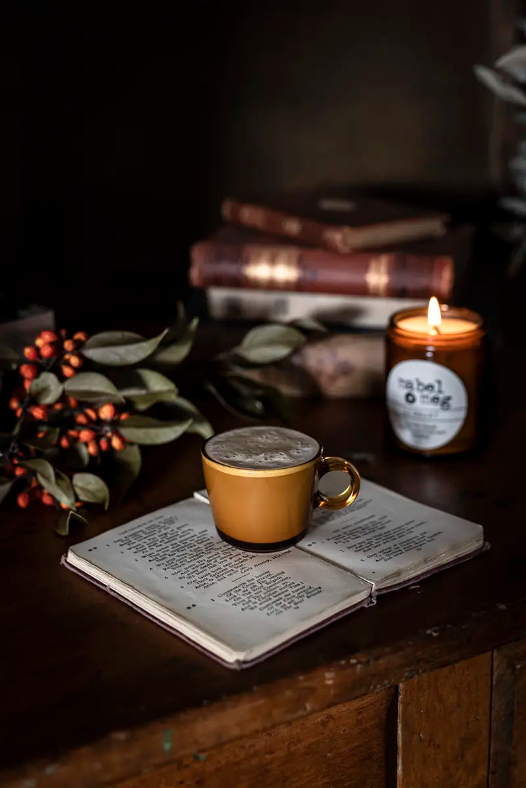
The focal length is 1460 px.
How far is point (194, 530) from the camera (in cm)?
97.6
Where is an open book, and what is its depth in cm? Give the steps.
Position in the image: (270, 583)
Opposite edges: (68, 567), (482, 545)
Apparent span = √((482 − 68)² + (567 − 545)²) = 415 px
Real span ≈ 26.2 cm
Distance from the camera = focal length × real span ÷ apparent span = 1460 × 26.2 ÷ 415 = 92.2 cm
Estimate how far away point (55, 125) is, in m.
1.443
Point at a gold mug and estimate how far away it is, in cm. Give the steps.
Position in the image: (270, 496)
Opposite edges: (210, 505), (359, 482)
Apparent span = √((359 − 210)² + (505 − 482)²) = 151 px
Real span ≈ 9.6 cm
Distance from the camera = focal length × real span ÷ apparent span = 1460 × 9.6 ÷ 151 = 92.8 cm
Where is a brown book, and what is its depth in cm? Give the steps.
Position in the image: (327, 267)
Opposite edges: (192, 262), (455, 267)
Apparent span = √((455 − 192)² + (267 − 262)²) = 263 px
Real span ≈ 22.2 cm
Distance from the camera = focal length × real span ÷ apparent span = 1460 × 22.2 ÷ 263 = 123.2 cm
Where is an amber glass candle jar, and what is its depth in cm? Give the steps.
Position in the image: (434, 379)
Opposite edges: (433, 454), (436, 302)
Apparent span = √((436 − 433)² + (454 − 302)²) = 152 px
Real span ≈ 11.4 cm
Distance from the camera = focal length × real span ÷ apparent span = 1460 × 11.4 ÷ 152 = 109.5 cm
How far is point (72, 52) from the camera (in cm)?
143.0
